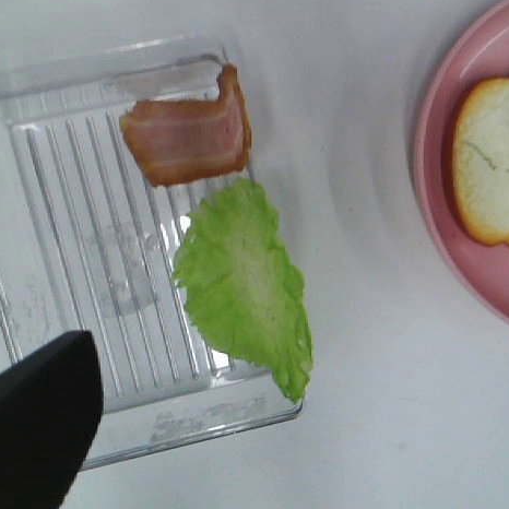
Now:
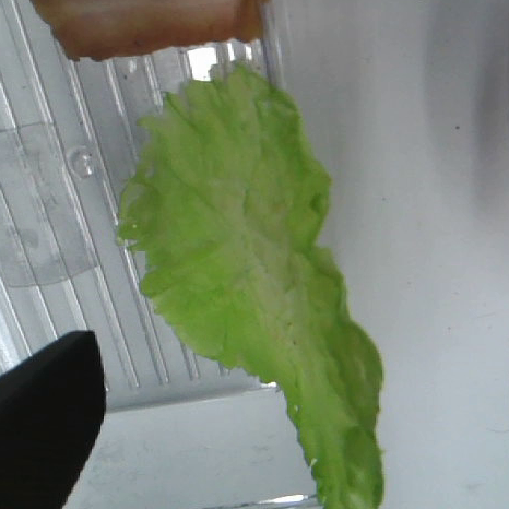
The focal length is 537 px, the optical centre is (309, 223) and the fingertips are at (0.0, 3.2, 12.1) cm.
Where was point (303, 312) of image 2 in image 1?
[276, 299]
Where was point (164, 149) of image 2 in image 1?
[199, 226]
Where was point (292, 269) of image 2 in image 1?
[269, 275]
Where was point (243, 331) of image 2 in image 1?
[243, 330]
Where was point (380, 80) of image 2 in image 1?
[307, 188]
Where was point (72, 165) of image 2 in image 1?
[147, 243]
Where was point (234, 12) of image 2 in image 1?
[234, 159]
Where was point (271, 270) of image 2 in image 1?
[258, 279]
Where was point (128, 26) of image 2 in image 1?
[181, 170]
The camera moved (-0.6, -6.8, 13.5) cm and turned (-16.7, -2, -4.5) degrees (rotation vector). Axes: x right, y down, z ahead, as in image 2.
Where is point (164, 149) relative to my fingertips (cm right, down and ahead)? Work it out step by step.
Same point in image 1: (199, 226)
Lens distortion: small
Corrected for the turn = (199, 226) rotated by (16.7, 2, 4.5) degrees = (221, 57)
Disparity in y = 57 - 149 = -92 px
Pixels from centre = 57 - 223 = -166 px
Depth = (focal length * move down - pixels from centre * move ahead) / disparity = (537 * (-6.8) - (-166) * 13.5) / (-92) = (-3651.6 - (-2241)) / (-92) = -1410.6 / (-92) = 15.3 cm
Right of the camera = (x - centre x) * depth / focal length = (164 - 309) * 15.3 / 537 = -4.1 cm
Down from the camera = (y - centre y) * depth / focal length = (149 - 223) * 15.3 / 537 = -2.1 cm
Offset = (right, down, depth) - fingertips = (-4.1, -2.1, 15.3) - (0.0, 3.2, 12.1) = (-4.1, -5.3, 3.2) cm
Between the fingers? no
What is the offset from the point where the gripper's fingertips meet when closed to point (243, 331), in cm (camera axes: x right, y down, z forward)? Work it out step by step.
Same point in image 1: (243, 330)
Lens distortion: small
Corrected for the turn = (243, 330) rotated by (16.7, 2, 4.5) degrees = (261, 167)
Disparity in y = 167 - 331 = -164 px
Pixels from centre = 167 - 223 = -56 px
Depth = (focal length * move down - pixels from centre * move ahead) / disparity = (537 * (-6.8) - (-56) * 13.5) / (-164) = (-3651.6 - (-756)) / (-164) = -2895.6 / (-164) = 17.7 cm
Right of the camera = (x - centre x) * depth / focal length = (243 - 309) * 17.7 / 537 = -2.2 cm
Down from the camera = (y - centre y) * depth / focal length = (331 - 223) * 17.7 / 537 = 3.6 cm
Offset = (right, down, depth) - fingertips = (-2.2, 3.6, 17.7) - (0.0, 3.2, 12.1) = (-2.2, 0.4, 5.6) cm
Between the fingers? no
